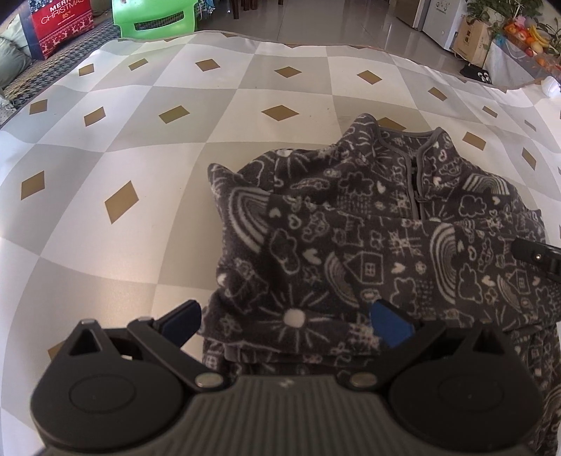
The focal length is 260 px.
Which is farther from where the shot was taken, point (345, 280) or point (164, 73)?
point (164, 73)

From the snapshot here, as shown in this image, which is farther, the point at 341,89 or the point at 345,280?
the point at 341,89

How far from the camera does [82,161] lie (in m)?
0.284

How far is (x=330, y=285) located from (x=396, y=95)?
1.431ft

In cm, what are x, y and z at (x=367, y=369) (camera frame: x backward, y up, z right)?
(-6.4, -3.5, 2.3)

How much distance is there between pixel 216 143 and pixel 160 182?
8.5cm

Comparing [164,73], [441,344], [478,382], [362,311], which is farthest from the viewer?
[164,73]

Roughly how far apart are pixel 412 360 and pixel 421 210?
208 mm

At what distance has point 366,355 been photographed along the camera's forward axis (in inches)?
6.41

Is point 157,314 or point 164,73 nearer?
point 157,314

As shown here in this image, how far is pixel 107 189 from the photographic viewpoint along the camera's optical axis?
10.50 inches

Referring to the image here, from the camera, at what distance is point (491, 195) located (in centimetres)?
24.0

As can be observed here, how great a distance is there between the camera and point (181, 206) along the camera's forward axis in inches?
9.74

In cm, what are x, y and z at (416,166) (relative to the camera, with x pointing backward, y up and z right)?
(-25.9, 8.5, 14.7)

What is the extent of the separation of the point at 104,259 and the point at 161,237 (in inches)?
2.78

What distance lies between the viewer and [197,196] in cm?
25.2

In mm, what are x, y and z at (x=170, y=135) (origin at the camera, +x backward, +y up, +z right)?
(-318, 148, -161)

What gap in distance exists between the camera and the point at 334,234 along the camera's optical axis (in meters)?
0.207

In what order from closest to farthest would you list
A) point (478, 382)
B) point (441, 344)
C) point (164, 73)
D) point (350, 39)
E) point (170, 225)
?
point (478, 382), point (441, 344), point (170, 225), point (164, 73), point (350, 39)

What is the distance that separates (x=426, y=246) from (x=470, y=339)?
0.495 ft

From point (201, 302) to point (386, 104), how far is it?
0.435 meters

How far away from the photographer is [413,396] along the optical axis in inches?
1.93

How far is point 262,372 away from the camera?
6.50 inches
